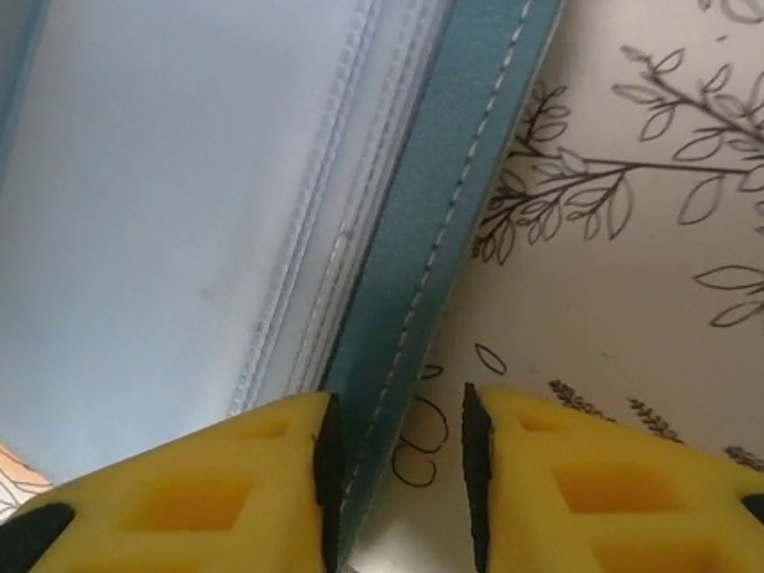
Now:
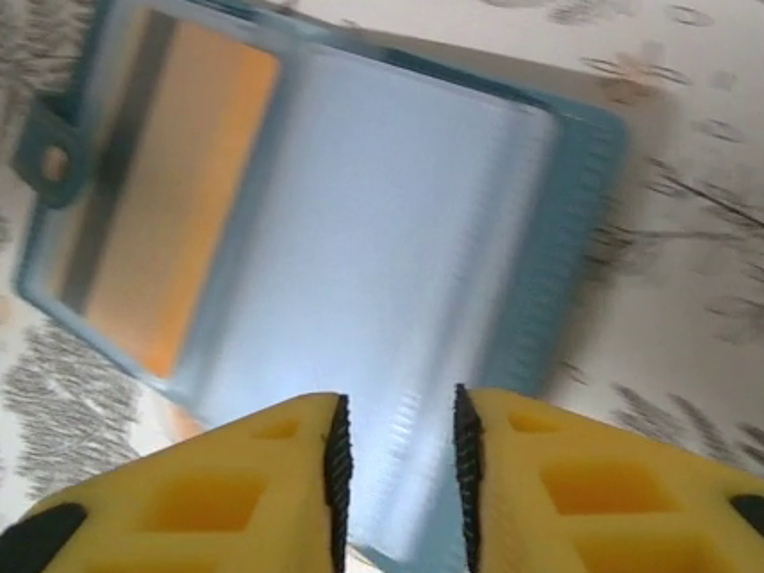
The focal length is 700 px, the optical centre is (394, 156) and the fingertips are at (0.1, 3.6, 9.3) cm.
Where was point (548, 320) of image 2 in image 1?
[440, 270]
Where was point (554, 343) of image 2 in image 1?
[450, 309]
